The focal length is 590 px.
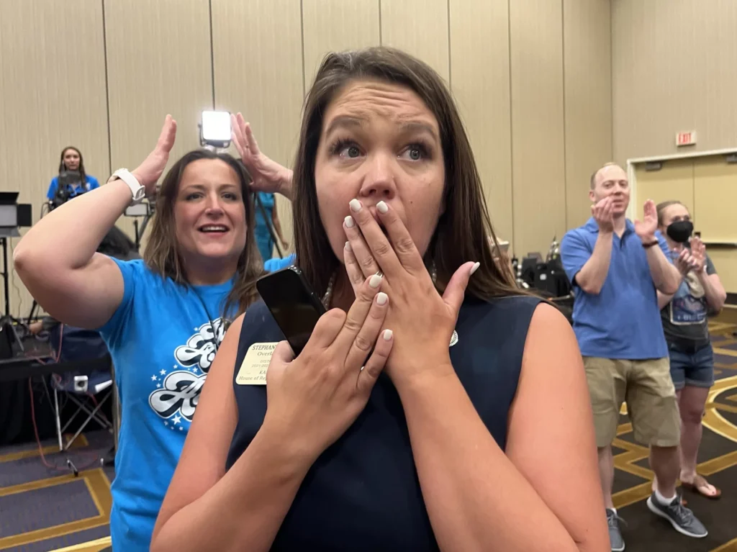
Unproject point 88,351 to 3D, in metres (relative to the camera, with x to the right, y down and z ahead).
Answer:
(-1.68, 0.46, 3.53)

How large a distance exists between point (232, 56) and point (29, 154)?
243 centimetres

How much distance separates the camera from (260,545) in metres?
0.75

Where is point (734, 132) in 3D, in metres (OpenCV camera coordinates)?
(5.02, -1.98, 8.05)

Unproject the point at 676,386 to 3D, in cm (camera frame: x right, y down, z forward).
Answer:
(145, 52, 277)

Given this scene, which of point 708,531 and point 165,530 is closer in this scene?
point 165,530

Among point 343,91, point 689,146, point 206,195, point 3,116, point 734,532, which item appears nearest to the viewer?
point 343,91

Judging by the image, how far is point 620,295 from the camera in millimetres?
2533

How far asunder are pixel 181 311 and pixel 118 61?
18.9 ft

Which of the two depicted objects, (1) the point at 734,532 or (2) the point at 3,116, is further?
(2) the point at 3,116

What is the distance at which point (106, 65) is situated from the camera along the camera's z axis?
6152mm

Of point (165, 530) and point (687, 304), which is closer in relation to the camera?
point (165, 530)

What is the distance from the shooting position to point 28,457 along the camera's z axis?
3664 mm

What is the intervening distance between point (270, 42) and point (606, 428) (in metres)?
6.11

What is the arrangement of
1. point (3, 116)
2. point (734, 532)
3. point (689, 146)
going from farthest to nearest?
point (689, 146)
point (3, 116)
point (734, 532)

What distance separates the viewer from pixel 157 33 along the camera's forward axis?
6.39m

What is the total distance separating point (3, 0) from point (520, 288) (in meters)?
6.60

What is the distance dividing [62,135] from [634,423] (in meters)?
5.85

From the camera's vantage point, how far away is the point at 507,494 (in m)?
0.67

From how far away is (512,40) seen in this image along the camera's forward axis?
347 inches

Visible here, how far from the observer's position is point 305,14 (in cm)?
724

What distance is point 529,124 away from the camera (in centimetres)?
901

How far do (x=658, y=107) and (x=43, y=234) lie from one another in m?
9.67
